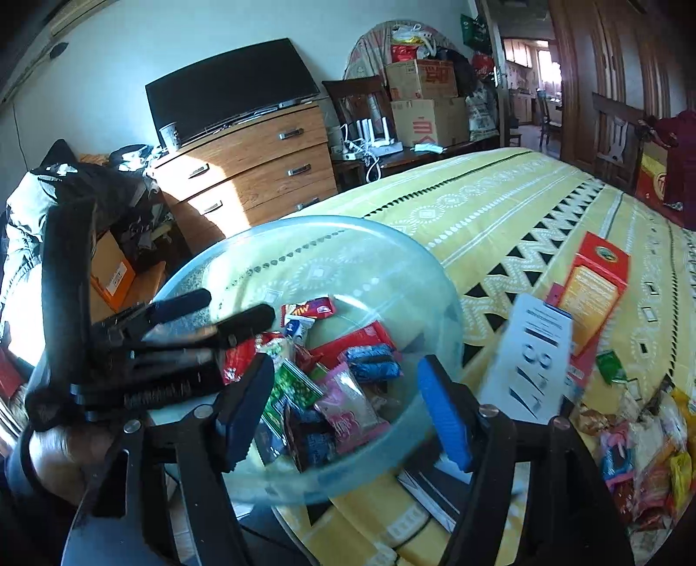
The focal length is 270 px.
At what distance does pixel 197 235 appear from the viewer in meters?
1.028

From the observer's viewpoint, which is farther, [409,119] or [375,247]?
[409,119]

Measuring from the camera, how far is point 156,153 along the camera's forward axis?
88.3 centimetres

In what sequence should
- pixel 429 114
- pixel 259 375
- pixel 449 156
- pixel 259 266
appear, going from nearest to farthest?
1. pixel 259 375
2. pixel 259 266
3. pixel 429 114
4. pixel 449 156

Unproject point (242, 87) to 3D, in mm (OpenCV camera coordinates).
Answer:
(-509, -985, 948)

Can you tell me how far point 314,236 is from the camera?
0.367 meters

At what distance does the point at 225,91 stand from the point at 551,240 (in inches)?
55.52

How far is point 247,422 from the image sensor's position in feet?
0.252

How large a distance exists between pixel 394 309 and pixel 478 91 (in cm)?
211.9

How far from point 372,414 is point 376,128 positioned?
62.56 inches

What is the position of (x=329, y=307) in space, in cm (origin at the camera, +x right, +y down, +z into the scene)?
(-2.6, 2.5, 37.8)

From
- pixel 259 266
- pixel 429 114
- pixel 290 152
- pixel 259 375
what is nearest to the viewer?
pixel 259 375

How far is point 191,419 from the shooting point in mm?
65

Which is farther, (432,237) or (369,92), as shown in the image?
(369,92)

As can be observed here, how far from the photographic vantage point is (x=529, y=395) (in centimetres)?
13.7

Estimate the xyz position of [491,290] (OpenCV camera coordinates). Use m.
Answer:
(0.229, 0.001, 0.382)

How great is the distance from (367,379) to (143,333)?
0.717 feet

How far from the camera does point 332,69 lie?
1.229 meters

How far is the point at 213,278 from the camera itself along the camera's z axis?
37.8 cm

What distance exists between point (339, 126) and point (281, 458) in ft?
5.279

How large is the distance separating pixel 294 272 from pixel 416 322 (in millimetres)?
235

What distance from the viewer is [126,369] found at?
86mm
